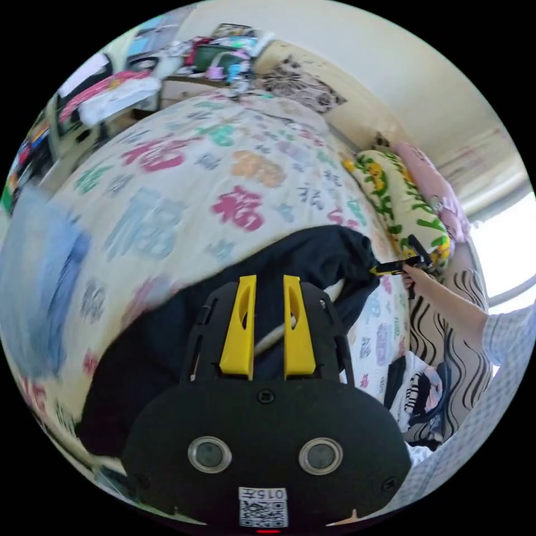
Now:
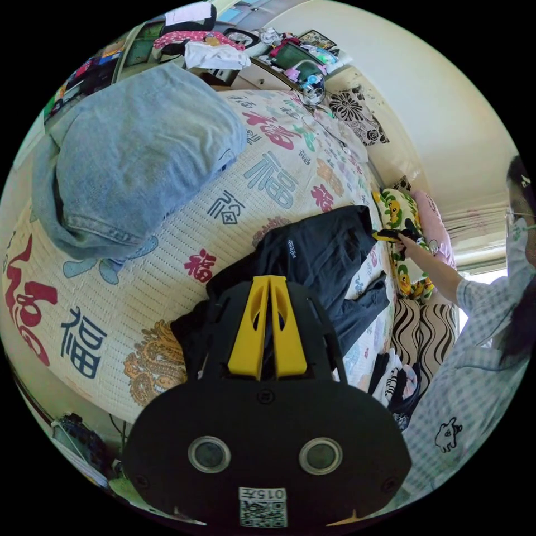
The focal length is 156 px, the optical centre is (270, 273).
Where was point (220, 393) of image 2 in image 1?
on the gripper
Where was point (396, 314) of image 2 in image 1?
[411, 299]
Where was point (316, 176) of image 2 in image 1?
[227, 178]
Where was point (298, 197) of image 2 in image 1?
[187, 228]
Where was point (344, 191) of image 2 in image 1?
[287, 177]
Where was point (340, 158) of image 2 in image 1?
[284, 138]
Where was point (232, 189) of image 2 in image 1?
[92, 275]
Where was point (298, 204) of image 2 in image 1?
[186, 239]
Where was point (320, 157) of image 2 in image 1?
[241, 148]
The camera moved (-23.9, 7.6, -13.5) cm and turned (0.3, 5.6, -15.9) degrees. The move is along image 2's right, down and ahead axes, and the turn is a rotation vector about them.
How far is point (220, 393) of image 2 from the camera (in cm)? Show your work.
Match in image 1: it moves with the camera, so can't triangulate
Depth by eye ≈ 4.6 cm
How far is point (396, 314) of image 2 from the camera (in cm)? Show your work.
Match in image 1: (411, 299)
Lens distortion: too large to triangulate
Depth by eye ≈ 93.1 cm
